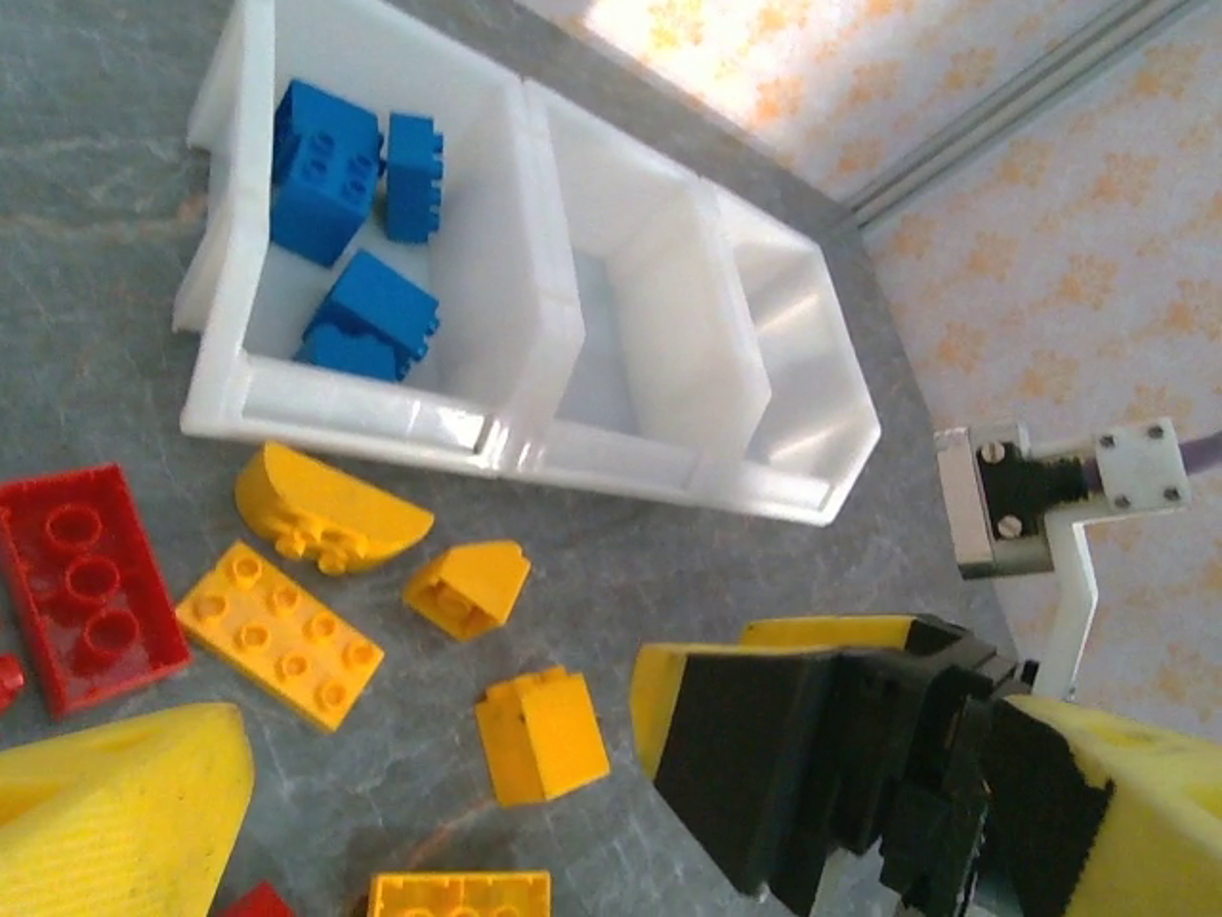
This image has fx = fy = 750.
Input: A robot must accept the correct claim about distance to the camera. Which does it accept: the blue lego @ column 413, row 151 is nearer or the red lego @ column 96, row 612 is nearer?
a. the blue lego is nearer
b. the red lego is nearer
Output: b.
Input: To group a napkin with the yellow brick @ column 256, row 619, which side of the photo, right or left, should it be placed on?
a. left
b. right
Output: a.
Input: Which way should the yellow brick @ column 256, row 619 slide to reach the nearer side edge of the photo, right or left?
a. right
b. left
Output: b.
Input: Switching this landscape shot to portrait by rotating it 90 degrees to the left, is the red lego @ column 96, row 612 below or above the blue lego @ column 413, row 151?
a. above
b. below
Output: b.
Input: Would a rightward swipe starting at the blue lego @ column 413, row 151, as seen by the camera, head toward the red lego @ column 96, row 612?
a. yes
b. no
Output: b.
